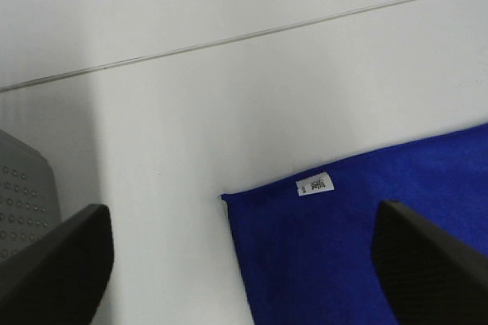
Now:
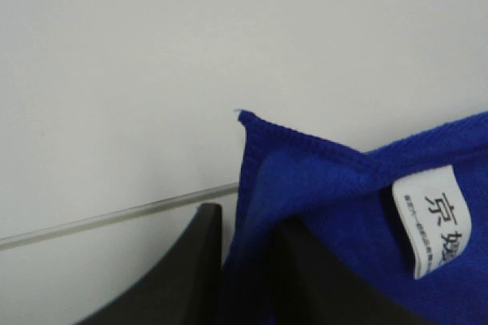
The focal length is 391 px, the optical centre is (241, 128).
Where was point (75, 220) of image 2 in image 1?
[209, 36]
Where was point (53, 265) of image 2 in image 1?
[204, 52]
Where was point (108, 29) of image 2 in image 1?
out of view
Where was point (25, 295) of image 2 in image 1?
[196, 62]
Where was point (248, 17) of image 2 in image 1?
out of view
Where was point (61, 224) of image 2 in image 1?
[204, 38]
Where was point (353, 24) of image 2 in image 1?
out of view
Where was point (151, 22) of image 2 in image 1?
out of view
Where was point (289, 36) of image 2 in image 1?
out of view
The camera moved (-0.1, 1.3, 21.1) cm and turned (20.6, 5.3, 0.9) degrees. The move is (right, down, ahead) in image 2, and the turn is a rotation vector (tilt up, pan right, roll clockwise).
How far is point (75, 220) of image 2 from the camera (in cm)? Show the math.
In image 1: (209, 36)
Lens distortion: small
Without the rotation = (209, 36) rotated by (-20.6, -5.3, -0.9) degrees = (172, 179)
Shift in x = 172 - 75 = 97 px
Pixels from centre = 172 - 241 = -69 px
Depth = (focal length * move right - pixels from centre * move ahead) / shift = (391 * (-0.1) - (-69) * 21.1) / 97 = (-39.1 - (-1455.9)) / 97 = 1416.8 / 97 = 14.6 cm
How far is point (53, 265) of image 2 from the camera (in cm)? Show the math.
In image 1: (204, 52)
Lens distortion: small
Without the rotation = (204, 52) rotated by (-20.6, -5.3, -0.9) degrees = (167, 195)
Shift in x = 167 - 53 = 114 px
Pixels from centre = 167 - 241 = -74 px
Depth = (focal length * move right - pixels from centre * move ahead) / shift = (391 * (-0.1) - (-74) * 21.1) / 114 = (-39.1 - (-1561.4)) / 114 = 1522.3 / 114 = 13.4 cm
